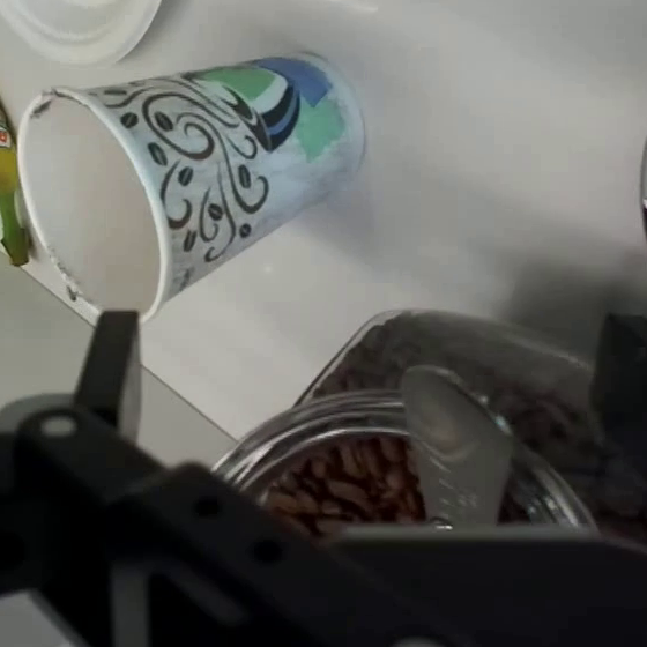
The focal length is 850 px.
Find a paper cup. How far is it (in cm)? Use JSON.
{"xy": [180, 161], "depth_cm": 26.6}
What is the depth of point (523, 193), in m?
0.29
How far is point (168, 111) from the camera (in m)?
0.27
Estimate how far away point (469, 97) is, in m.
0.29
